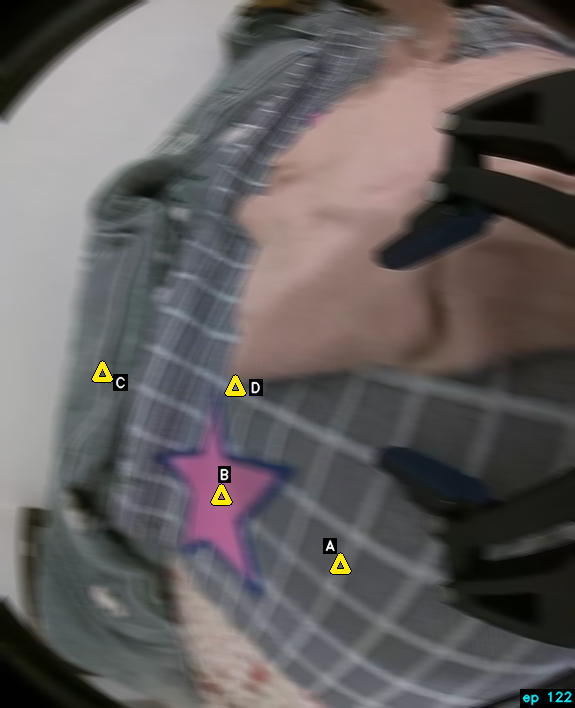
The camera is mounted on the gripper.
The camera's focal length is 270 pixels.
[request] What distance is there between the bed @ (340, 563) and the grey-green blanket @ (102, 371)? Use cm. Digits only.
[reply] 30.8
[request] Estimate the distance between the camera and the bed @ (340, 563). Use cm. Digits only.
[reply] 11.7
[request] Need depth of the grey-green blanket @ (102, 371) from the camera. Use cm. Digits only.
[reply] 25.3
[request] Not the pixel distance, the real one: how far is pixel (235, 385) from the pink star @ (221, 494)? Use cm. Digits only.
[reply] 9.3
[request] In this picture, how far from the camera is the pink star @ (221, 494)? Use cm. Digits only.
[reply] 19.6
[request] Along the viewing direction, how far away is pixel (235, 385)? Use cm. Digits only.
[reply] 21.8
